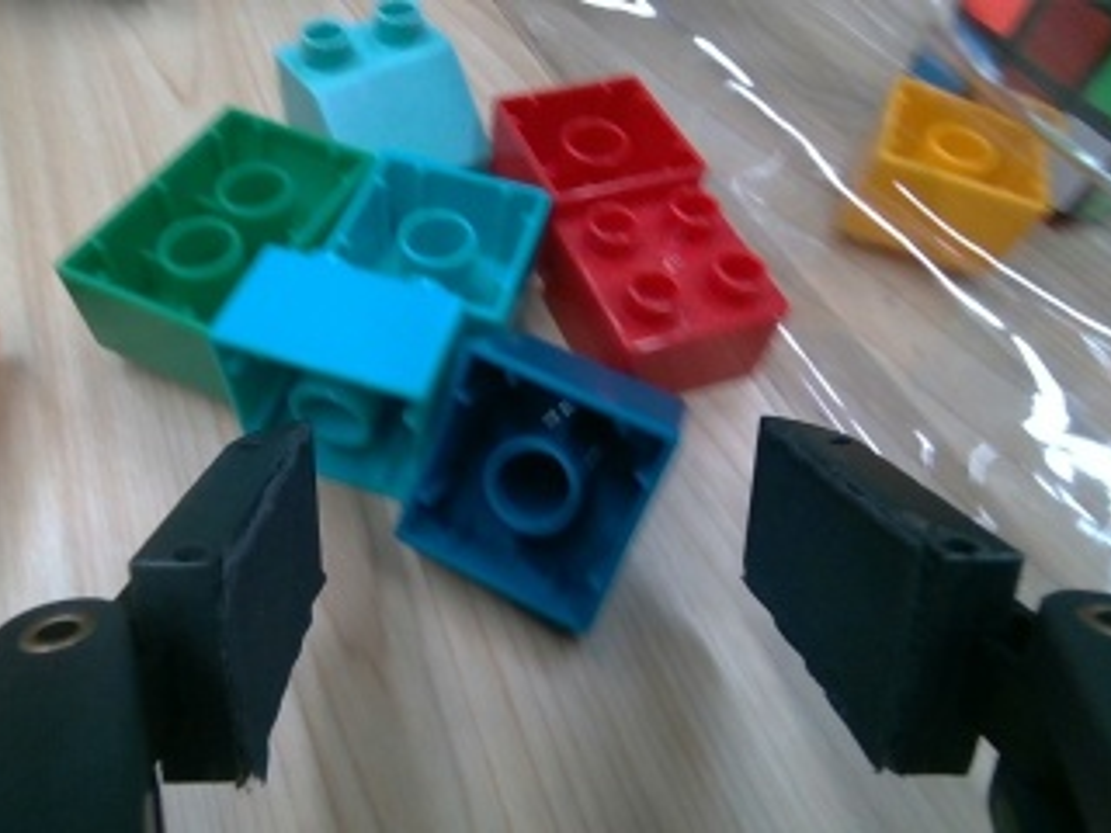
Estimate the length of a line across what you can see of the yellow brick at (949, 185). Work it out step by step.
Physical span ≈ 3.3 cm
Endpoints: (870, 150), (1035, 223)
Apparent span = √((1035 − 870)² + (223 − 150)²) = 180 px
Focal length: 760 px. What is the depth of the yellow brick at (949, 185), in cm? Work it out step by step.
Depth = focal length × physical span ÷ apparent span = 760 × 3.3 ÷ 180 = 13.9 cm
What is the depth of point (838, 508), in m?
0.076
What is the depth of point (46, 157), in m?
0.166
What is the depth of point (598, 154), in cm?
15.0
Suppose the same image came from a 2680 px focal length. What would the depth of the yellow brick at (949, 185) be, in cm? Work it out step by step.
Depth = focal length × physical span ÷ apparent span = 2680 × 3.3 ÷ 180 = 49.1 cm
